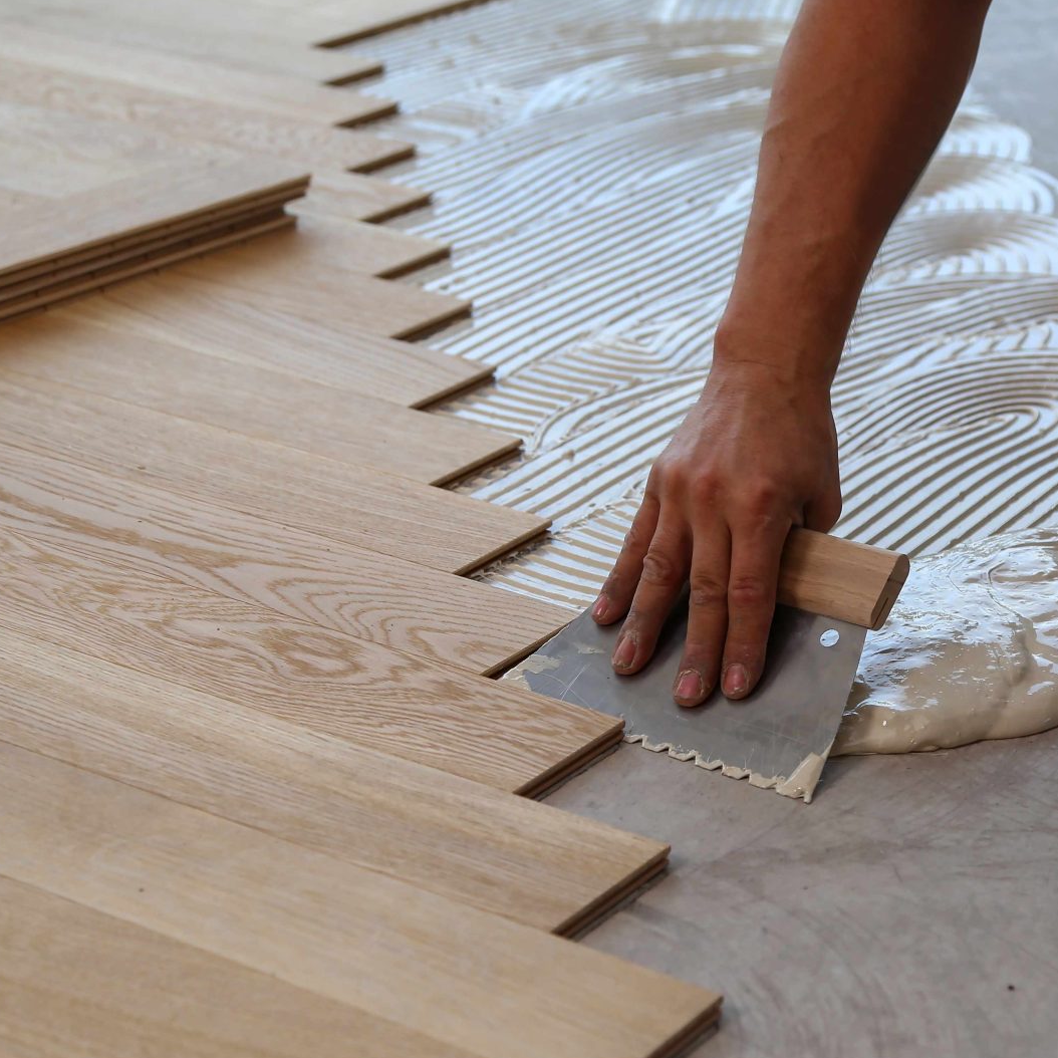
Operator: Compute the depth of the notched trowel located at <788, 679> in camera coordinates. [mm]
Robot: 1505 mm.
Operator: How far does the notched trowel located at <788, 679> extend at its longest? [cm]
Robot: 21.2 cm.
